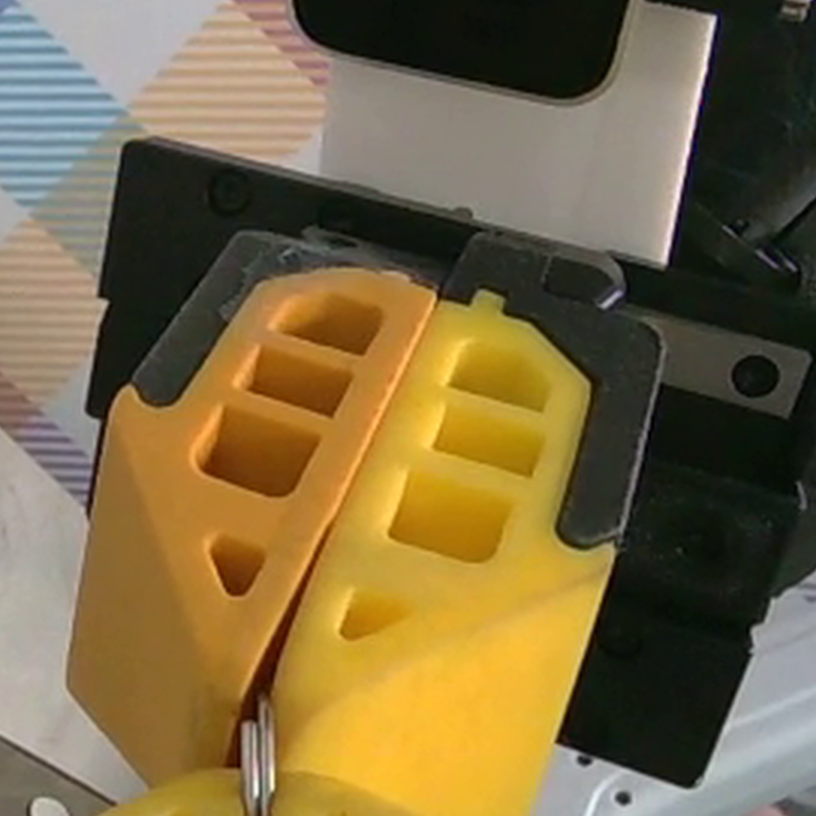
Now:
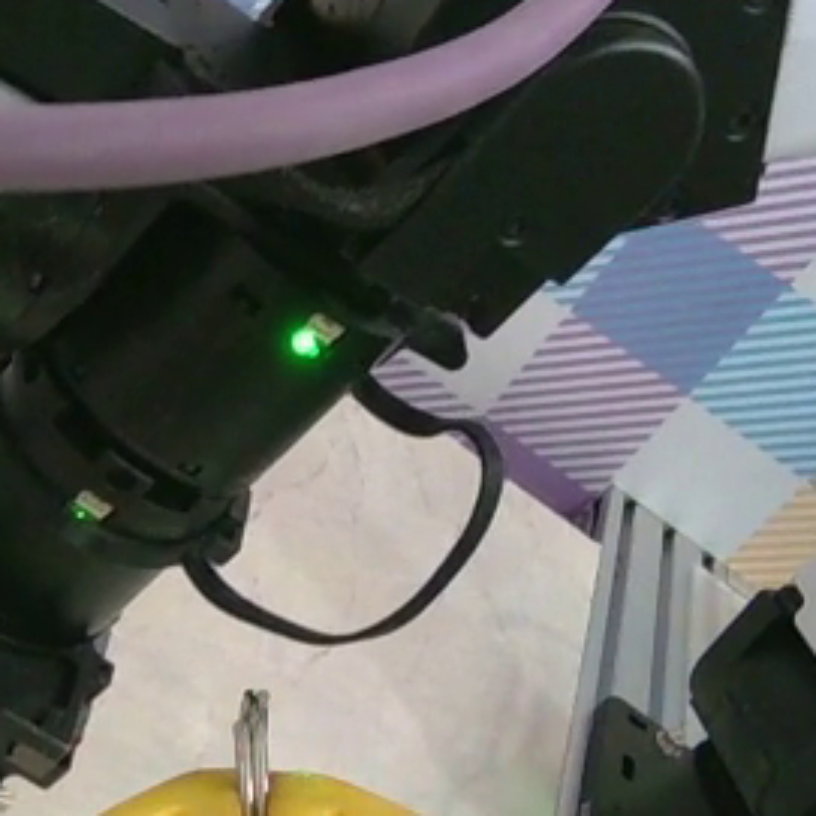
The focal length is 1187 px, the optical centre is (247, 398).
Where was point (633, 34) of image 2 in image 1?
moved
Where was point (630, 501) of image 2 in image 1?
hidden
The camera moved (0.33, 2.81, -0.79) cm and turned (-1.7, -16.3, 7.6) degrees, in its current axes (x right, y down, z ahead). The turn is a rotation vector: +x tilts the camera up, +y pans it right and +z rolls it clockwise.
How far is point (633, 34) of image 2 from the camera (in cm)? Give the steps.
In image 1: it moved, so can't triangulate
Depth by eye ≈ 16.7 cm
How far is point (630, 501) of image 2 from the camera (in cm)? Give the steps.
In image 1: hidden, so can't triangulate
Depth by eye ≈ 74.4 cm
